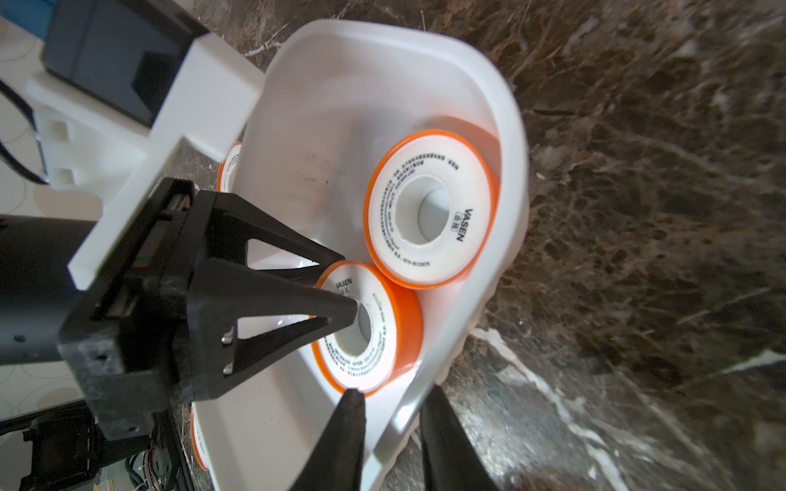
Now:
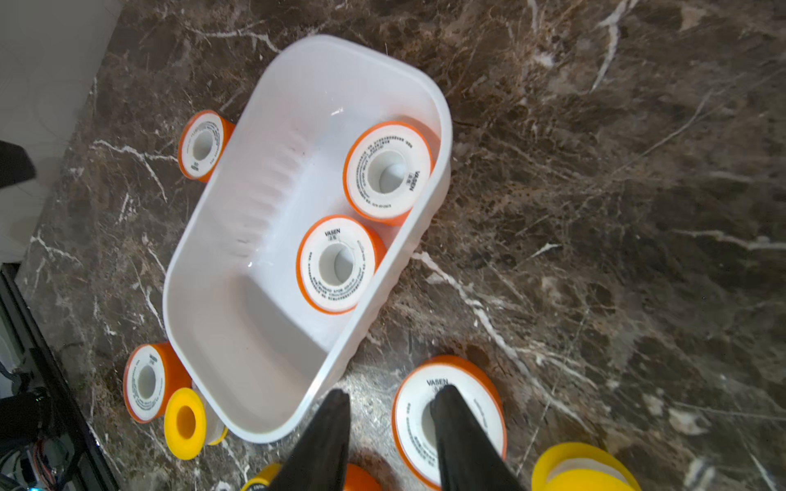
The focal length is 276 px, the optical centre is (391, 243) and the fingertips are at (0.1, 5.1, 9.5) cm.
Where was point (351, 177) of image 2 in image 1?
[373, 218]
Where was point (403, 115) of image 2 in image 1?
[445, 116]
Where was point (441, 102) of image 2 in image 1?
[499, 92]
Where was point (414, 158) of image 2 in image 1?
[463, 186]
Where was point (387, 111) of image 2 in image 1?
[422, 112]
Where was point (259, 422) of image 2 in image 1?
out of view
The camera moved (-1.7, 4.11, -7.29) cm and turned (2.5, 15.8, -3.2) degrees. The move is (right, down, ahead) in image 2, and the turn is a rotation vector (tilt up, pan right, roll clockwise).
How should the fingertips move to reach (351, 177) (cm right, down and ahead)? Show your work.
Same point in image 1: (373, 218)
Lens distortion: small
Corrected for the turn = (373, 218) rotated by (-2.5, -15.8, 3.2) degrees = (295, 226)
Shift in x = 295 - 351 = -56 px
Pixels from centre = 295 - 391 = -96 px
Depth = (focal length × move right - pixels from centre × move ahead) / shift = (276 × (-1.7) - (-96) × (-7.29)) / (-56) = (-469.2 - 699.84) / (-56) = -1169.04 / (-56) = 20.9 cm
Right of the camera ≈ -3.1 cm
Down from the camera ≈ -4.7 cm
From the fingertips = (right, down, depth) - fingertips = (-3.1, -4.7, 20.9) - (0.1, 5.1, 9.5) = (-3.2, -9.8, 11.4) cm
Between the fingers? no
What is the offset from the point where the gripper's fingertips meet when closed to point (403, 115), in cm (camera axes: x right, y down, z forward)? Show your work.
Same point in image 1: (445, 116)
Lens distortion: small
Corrected for the turn = (445, 116) rotated by (-2.5, -15.8, 3.2) degrees = (374, 134)
Shift in x = 374 - 403 = -29 px
Pixels from centre = 374 - 391 = -17 px
Depth = (focal length × move right - pixels from centre × move ahead) / shift = (276 × (-1.7) - (-17) × (-7.29)) / (-29) = (-469.2 - 123.93) / (-29) = -593.13 / (-29) = 20.5 cm
Right of the camera ≈ 0.9 cm
Down from the camera ≈ -8.8 cm
From the fingertips = (right, down, depth) - fingertips = (0.9, -8.8, 20.5) - (0.1, 5.1, 9.5) = (0.8, -13.9, 11.0) cm
Between the fingers? no
